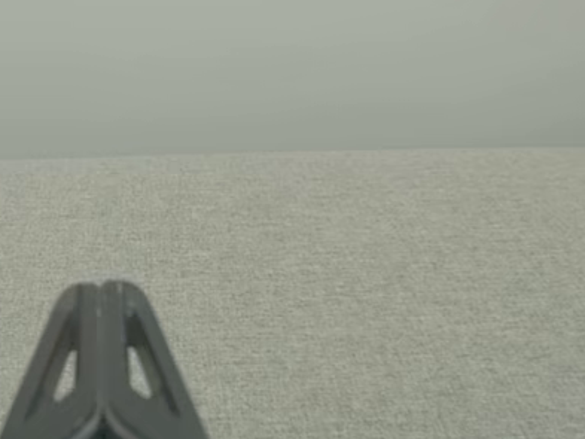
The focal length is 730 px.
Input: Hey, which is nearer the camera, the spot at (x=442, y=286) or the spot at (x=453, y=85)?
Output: spot at (x=442, y=286)
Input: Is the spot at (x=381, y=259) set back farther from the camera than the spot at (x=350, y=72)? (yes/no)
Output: No
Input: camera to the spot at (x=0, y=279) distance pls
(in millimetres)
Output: 334
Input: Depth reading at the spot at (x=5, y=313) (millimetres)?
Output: 313
